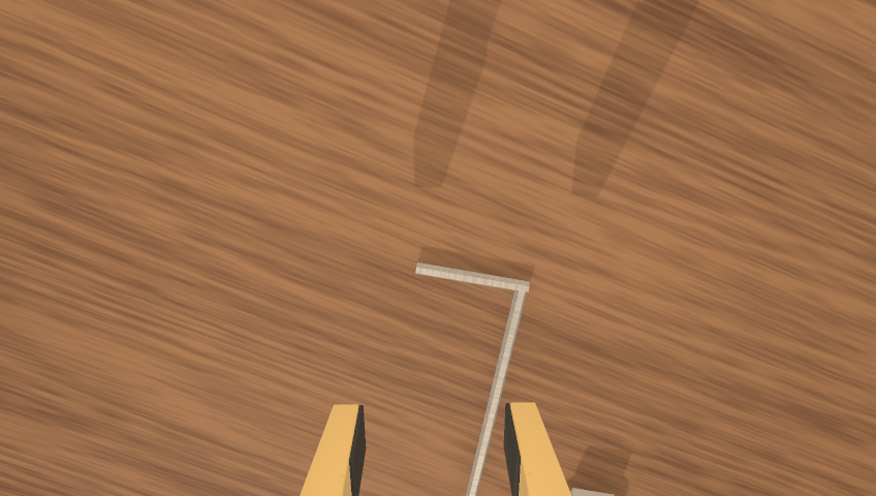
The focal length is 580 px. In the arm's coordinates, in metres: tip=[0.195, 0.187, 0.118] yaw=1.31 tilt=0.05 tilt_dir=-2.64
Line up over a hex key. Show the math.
Hex key: pixel (503, 355)
Where the gripper would land: (437, 355)
Gap right in the picture ≈ 0.016 m
Gap up in the picture ≈ 0.001 m
Picture right, in the arm's axes = (cos(yaw), sin(yaw)) = (cos(1.31), sin(1.31)) = (0.258, 0.966)
Picture up, in the arm's axes = (-sin(yaw), cos(yaw)) = (-0.966, 0.258)
Move = gap right * picture right + gap up * picture up = 0.016 * (0.258, 0.966) + 0.001 * (-0.966, 0.258) = (0.003, 0.016) m
New position = tip + move = (0.195, 0.187) + (0.003, 0.016) = (0.198, 0.203) m
Distance to move = sqrt(0.003^2 + 0.016^2) = 0.016 m
Lined up before the move (within 0.02 m)? 0.016 < 0.02, so yes
